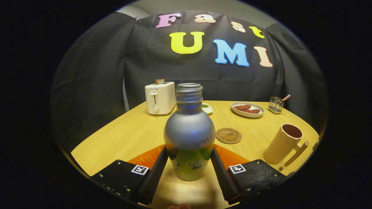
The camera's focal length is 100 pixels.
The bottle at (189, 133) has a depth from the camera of 9.0 cm.
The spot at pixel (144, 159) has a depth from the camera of 9.4 cm.
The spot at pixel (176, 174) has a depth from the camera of 13.5 cm.
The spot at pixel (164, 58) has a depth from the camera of 68.1 cm.
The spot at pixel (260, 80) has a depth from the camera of 69.2 cm.
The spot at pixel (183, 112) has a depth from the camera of 9.9 cm.
